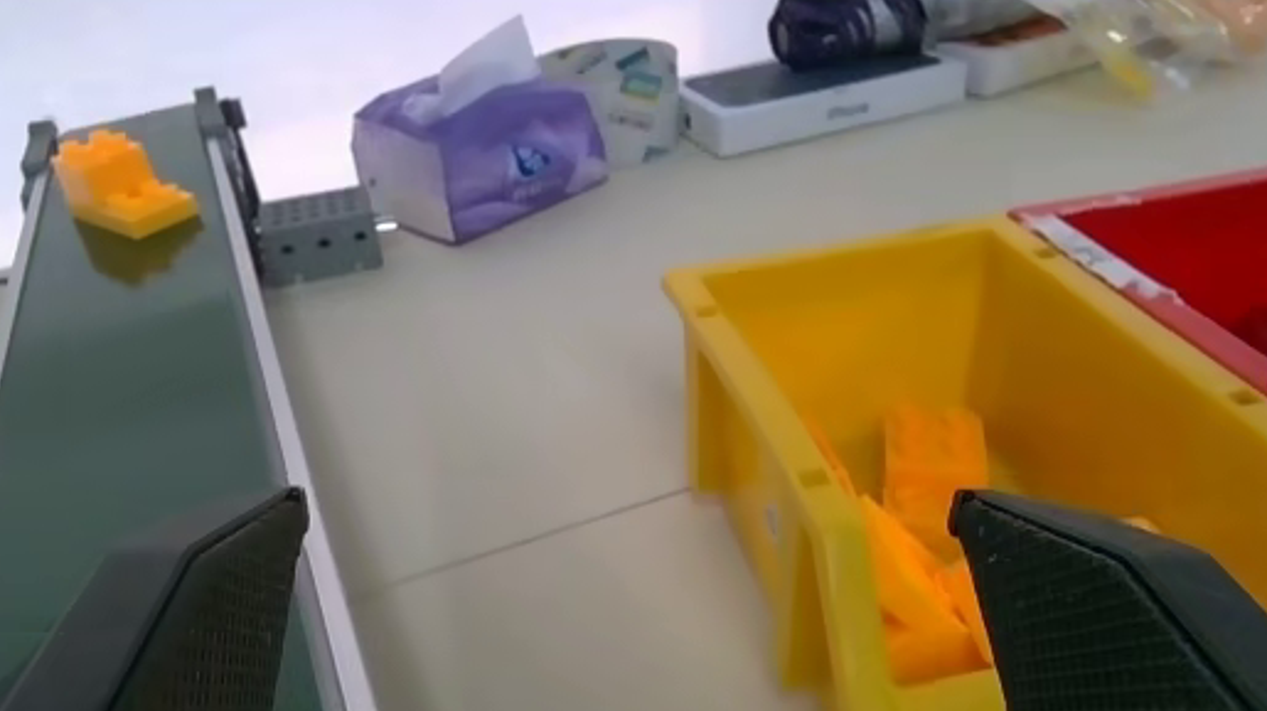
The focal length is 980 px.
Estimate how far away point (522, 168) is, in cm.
55.5
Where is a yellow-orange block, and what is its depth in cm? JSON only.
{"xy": [111, 188], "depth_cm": 45.6}
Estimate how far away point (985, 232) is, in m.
0.32
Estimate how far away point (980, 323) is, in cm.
33.5
